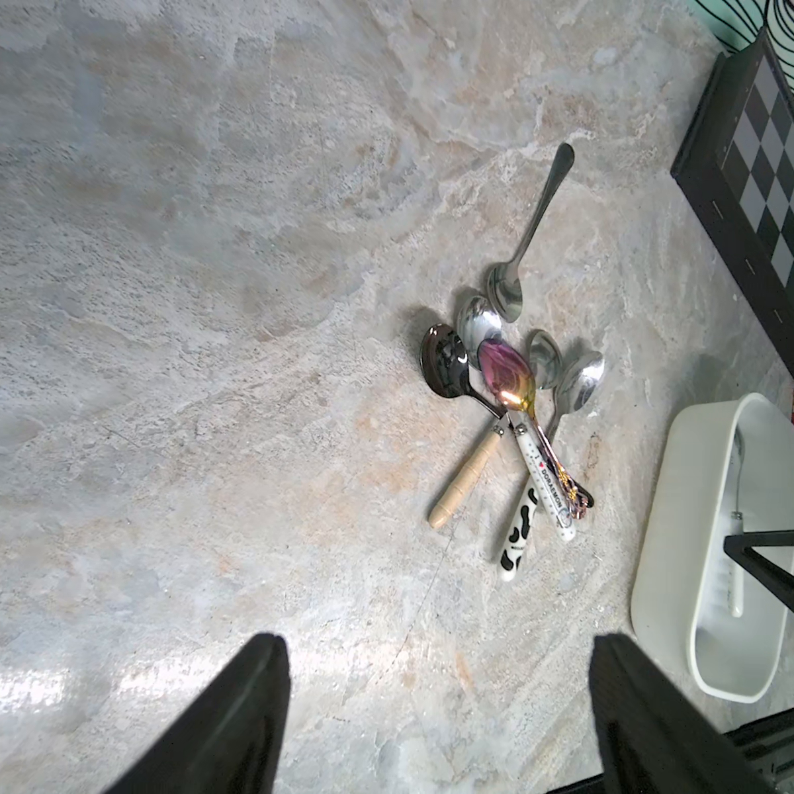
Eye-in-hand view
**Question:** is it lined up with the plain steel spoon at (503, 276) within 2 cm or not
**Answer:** Nope

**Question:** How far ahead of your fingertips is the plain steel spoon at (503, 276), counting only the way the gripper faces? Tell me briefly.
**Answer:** Estimated 26.3 cm.

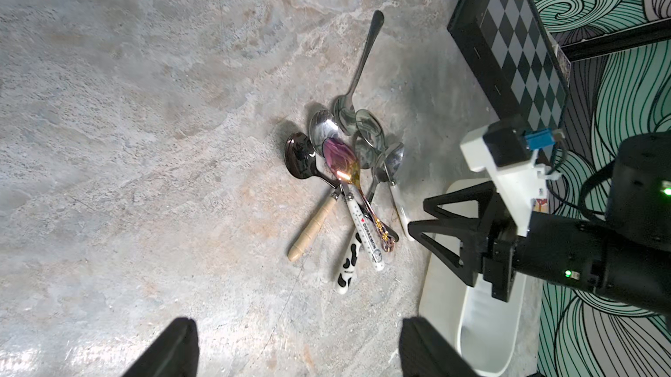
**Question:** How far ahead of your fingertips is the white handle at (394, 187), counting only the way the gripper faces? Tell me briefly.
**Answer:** Estimated 26.1 cm.

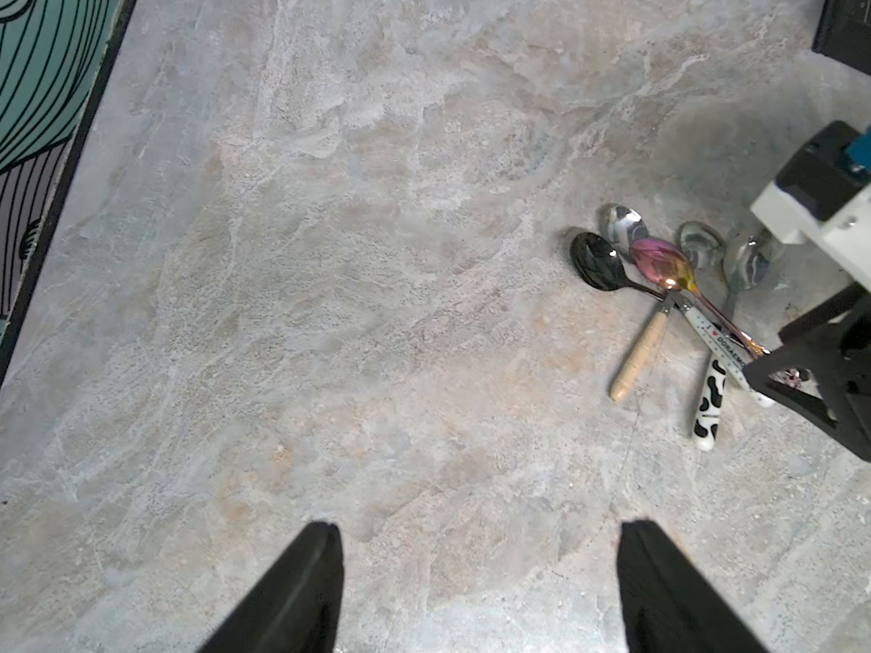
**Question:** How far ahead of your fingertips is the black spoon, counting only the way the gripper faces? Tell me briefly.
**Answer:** Estimated 26.2 cm.

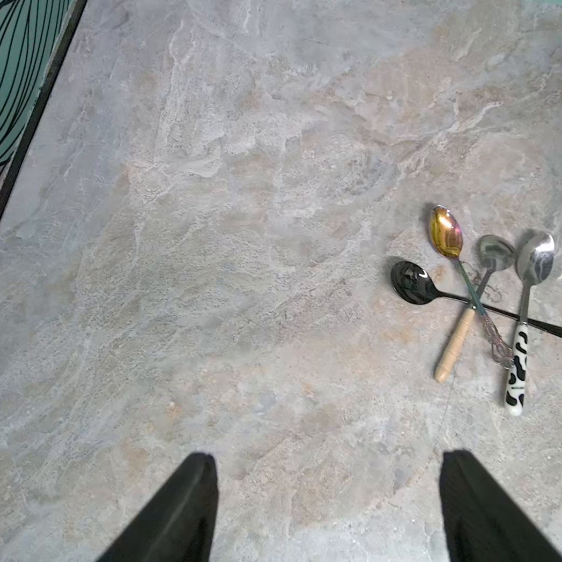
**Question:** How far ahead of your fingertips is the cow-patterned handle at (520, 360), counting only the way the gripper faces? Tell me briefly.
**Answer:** Estimated 20.2 cm.

